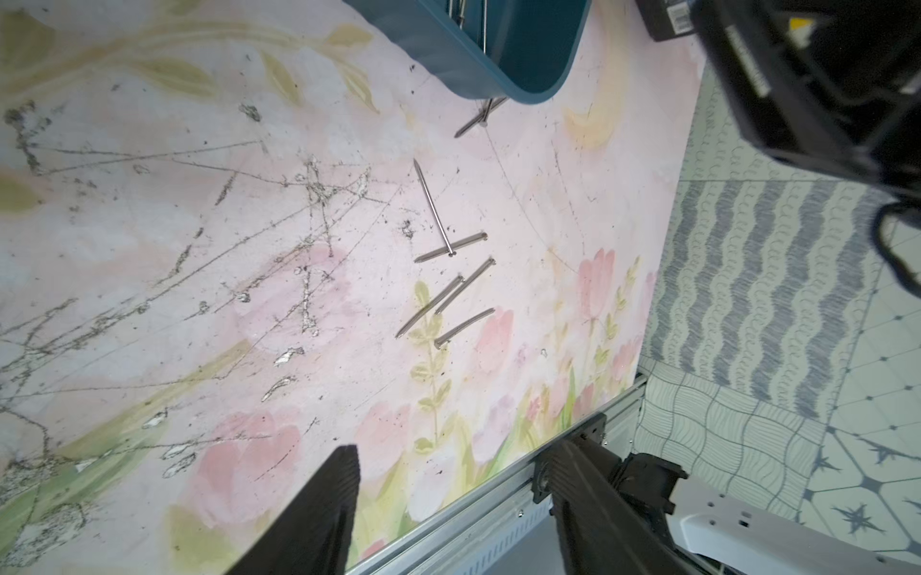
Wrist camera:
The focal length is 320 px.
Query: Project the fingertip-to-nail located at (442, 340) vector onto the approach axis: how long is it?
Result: 169 millimetres
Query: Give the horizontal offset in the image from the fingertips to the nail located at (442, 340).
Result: left by 10 millimetres
